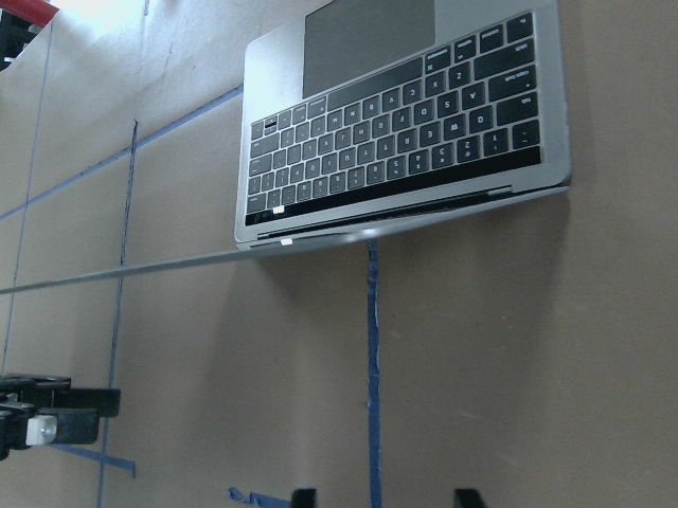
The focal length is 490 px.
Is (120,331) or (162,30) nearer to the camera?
(120,331)

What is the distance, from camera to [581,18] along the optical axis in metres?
0.300

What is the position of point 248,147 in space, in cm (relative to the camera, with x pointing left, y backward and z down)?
(9.1, -48.4, -10.4)

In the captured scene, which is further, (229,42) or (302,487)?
(229,42)

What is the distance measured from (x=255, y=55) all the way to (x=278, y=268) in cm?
22.6

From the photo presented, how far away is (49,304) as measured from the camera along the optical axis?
76.4 cm

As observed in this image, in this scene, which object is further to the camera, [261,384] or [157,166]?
[157,166]

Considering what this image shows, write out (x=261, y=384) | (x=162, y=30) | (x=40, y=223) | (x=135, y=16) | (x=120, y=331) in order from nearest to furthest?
(x=261, y=384), (x=120, y=331), (x=162, y=30), (x=135, y=16), (x=40, y=223)

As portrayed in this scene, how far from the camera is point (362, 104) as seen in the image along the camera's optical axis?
0.395 metres

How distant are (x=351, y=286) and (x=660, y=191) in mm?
212

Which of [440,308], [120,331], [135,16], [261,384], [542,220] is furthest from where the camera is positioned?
[135,16]

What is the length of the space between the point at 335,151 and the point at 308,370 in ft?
0.595

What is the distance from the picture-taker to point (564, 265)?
11.20 inches

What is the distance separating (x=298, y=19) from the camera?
1.531 feet

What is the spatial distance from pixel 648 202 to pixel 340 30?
0.941 feet

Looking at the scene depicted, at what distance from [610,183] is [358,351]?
0.664ft

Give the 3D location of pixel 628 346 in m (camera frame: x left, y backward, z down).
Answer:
(-0.152, -0.257, 0.050)

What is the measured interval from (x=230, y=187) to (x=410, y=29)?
9.36 inches

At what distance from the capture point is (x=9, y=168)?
102.4 cm

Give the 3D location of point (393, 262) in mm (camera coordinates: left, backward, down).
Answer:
(-39, -362, 8)

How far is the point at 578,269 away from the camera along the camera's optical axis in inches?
10.99

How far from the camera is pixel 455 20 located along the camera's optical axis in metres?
0.351

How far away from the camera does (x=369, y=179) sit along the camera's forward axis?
37.8cm
